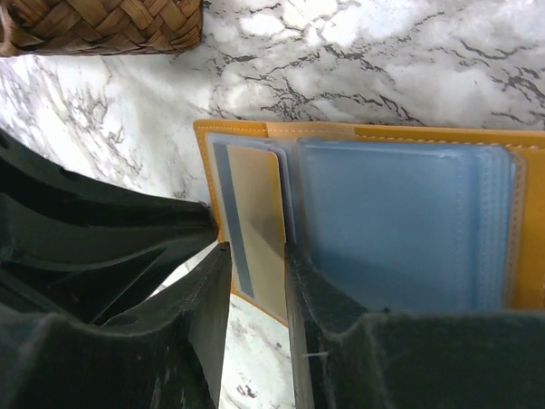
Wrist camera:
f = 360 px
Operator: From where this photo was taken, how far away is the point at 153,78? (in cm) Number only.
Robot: 20.9
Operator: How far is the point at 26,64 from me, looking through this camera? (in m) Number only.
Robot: 0.362
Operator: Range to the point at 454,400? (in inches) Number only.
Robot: 1.1
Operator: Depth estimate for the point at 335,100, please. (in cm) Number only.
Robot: 13.1
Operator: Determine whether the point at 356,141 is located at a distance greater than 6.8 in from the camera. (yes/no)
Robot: no
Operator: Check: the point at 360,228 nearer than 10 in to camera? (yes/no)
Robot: yes
